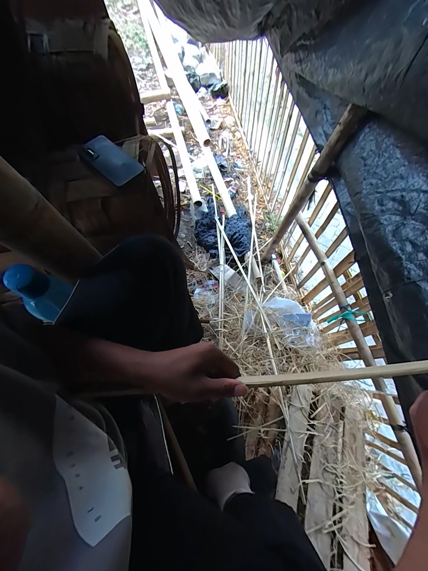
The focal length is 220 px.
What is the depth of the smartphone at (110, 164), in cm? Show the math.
Edge pixels: (86, 143), (134, 178)
Actual size across the line of sight ≈ 12.9 cm
Size in the image = √((134 - 86)² + (178 - 143)²) = 59 px
Distance from the camera = focal length · actual size / size in the image = 220 · 12.9 / 59 = 48.1 cm
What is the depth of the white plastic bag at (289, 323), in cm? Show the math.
Edge pixels: (276, 296), (310, 347)
Actual size across the line of sight ≈ 32.3 cm
Size in the image = √((310 - 276)² + (347 - 296)²) = 61 px
Distance from the camera = focal length · actual size / size in the image = 220 · 32.3 / 61 = 116.5 cm
